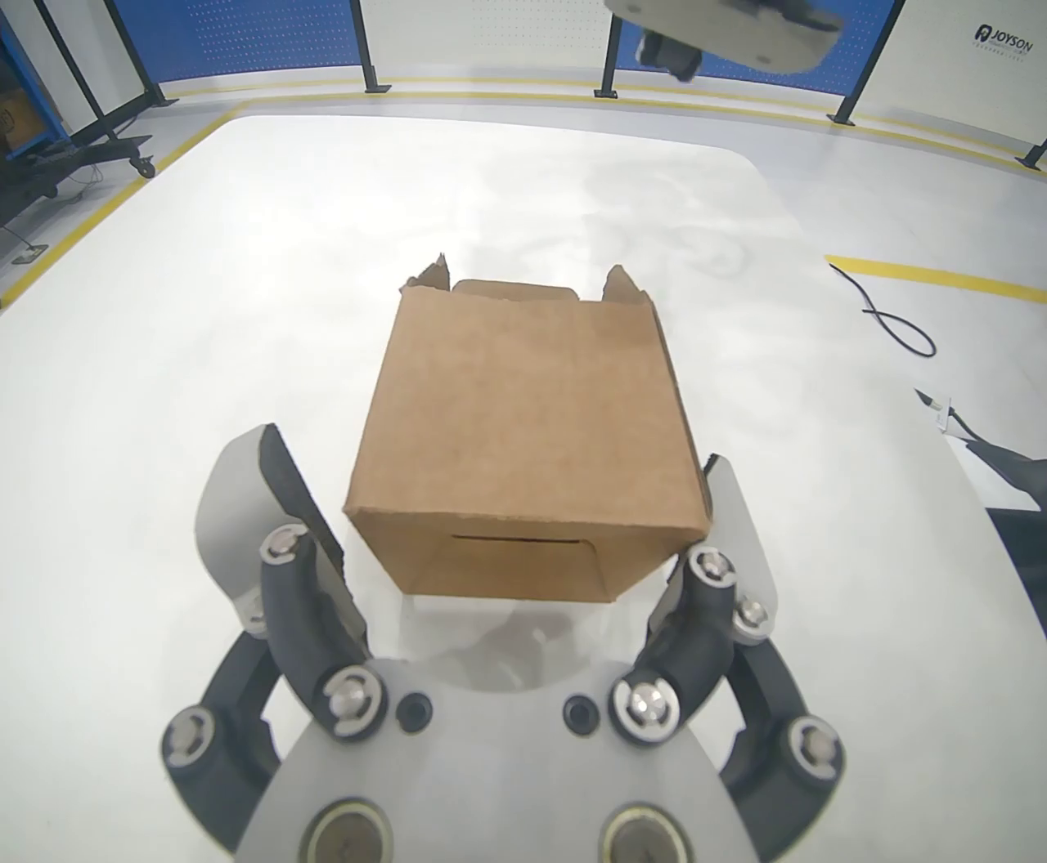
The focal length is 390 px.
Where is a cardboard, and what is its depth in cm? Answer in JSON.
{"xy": [528, 459], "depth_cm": 8.7}
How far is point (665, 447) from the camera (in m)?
0.091
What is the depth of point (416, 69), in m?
2.271
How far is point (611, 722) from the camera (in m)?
0.055
